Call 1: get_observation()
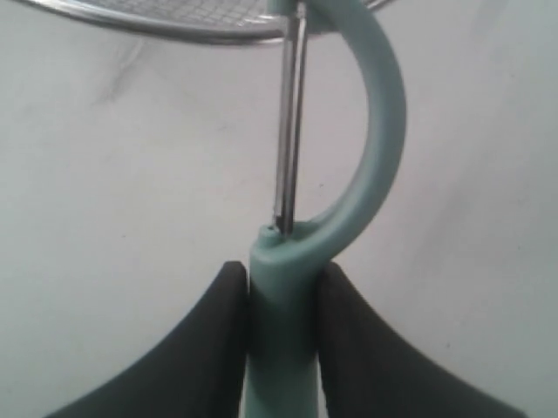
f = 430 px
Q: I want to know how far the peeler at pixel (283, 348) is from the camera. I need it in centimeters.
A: 9.3 centimetres
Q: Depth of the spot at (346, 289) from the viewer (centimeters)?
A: 9.8 centimetres
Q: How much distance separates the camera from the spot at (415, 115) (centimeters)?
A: 21.3 centimetres
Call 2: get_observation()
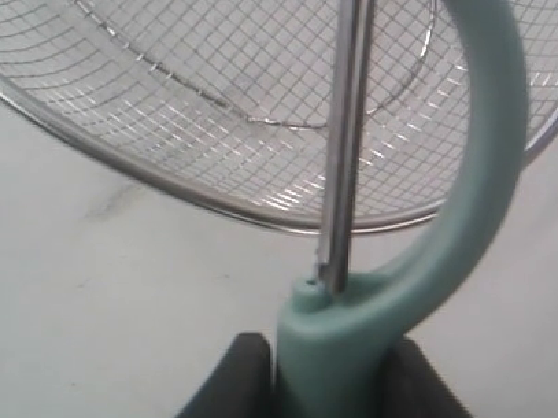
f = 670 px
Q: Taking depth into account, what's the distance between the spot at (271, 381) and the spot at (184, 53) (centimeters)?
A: 19.4 centimetres
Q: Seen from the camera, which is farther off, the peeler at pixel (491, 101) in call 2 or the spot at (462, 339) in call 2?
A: the spot at (462, 339) in call 2
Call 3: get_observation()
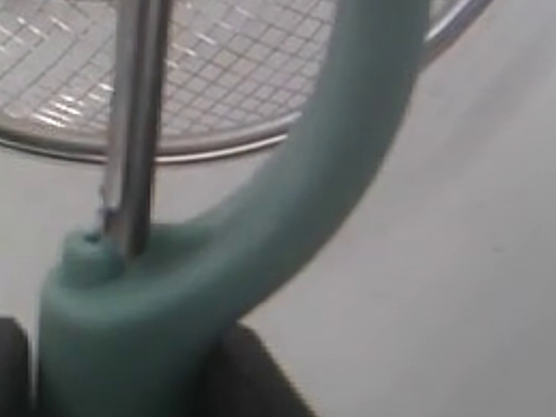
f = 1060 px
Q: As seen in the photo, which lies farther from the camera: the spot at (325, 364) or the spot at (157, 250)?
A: the spot at (325, 364)
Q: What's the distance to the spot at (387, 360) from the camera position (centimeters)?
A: 29.0 centimetres
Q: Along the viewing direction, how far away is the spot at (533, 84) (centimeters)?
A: 30.3 centimetres
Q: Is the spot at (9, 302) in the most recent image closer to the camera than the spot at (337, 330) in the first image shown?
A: no
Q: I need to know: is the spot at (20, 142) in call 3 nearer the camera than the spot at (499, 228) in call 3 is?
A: yes
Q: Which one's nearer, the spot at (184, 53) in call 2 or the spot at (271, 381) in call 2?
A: the spot at (271, 381) in call 2
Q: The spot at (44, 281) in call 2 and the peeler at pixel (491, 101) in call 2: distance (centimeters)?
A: 21.2 centimetres
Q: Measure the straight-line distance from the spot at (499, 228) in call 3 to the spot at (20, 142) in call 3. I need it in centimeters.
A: 14.9 centimetres
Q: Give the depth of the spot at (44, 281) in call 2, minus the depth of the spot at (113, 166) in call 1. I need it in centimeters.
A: 6.0 centimetres
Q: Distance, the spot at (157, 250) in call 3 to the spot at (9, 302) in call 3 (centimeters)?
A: 16.2 centimetres
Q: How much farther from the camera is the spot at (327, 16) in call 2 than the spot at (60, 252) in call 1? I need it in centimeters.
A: 7.2 centimetres
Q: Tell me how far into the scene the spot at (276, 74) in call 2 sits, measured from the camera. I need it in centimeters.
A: 27.9 centimetres
